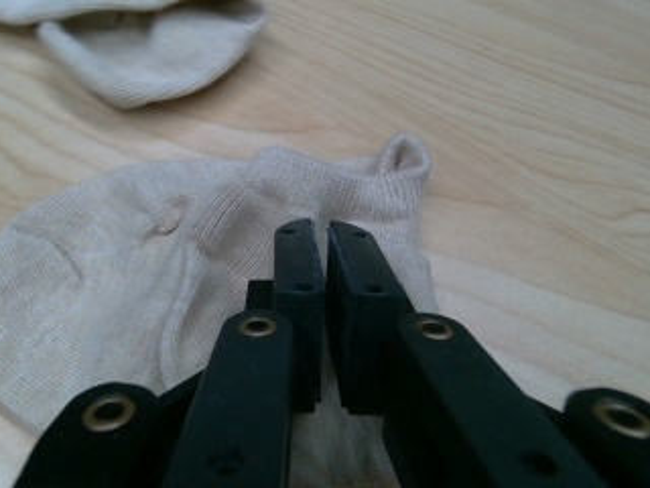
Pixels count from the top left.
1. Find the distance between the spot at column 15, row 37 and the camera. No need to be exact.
The depth is 6 inches.
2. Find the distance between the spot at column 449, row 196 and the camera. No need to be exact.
The depth is 5 inches.
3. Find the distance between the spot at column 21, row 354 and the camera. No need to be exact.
The depth is 3 inches.
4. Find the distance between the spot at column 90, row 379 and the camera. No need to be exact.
The depth is 3 inches.
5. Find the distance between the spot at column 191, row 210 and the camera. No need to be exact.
The depth is 4 inches.
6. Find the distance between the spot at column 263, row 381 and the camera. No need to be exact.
The depth is 2 inches.
